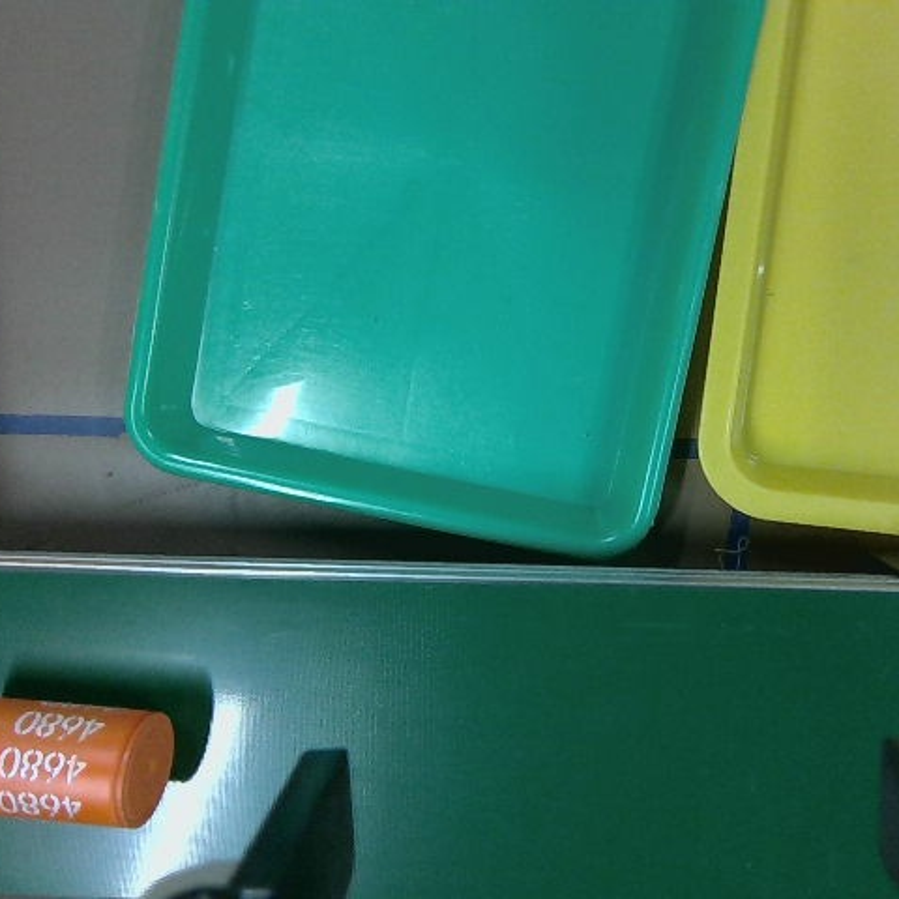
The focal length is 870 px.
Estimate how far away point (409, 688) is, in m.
0.37
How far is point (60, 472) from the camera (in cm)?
43.3
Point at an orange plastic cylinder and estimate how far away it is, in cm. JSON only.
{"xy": [64, 763], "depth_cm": 33.6}
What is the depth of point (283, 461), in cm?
41.4
